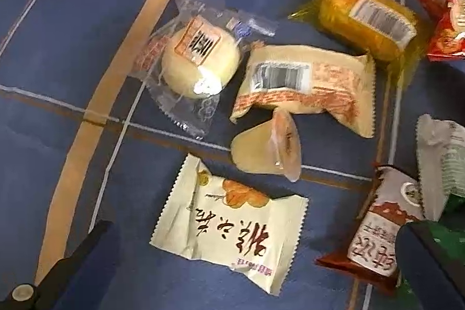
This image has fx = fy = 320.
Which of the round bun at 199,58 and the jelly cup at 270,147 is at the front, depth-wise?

The jelly cup

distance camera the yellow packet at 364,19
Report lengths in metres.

Approx. 0.215m

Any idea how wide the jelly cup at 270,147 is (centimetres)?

Approx. 4.3cm

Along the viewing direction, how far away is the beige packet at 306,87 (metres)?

Approx. 0.192m

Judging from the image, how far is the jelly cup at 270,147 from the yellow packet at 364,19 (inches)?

Approx. 4.8in

